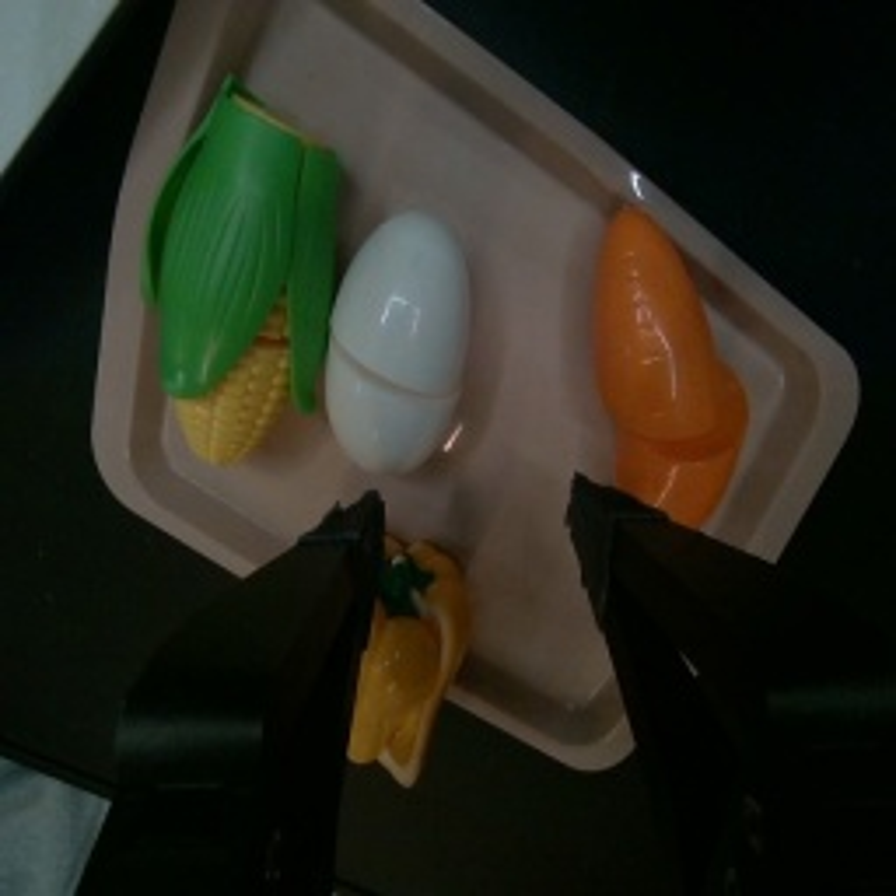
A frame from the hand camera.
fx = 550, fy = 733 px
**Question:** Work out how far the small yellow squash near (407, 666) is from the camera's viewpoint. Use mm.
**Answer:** 161 mm

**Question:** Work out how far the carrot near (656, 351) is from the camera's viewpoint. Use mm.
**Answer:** 154 mm

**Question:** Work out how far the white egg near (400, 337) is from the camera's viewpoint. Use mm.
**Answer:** 145 mm

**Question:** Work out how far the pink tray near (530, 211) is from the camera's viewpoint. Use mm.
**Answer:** 166 mm

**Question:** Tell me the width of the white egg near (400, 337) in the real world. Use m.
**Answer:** 0.038 m

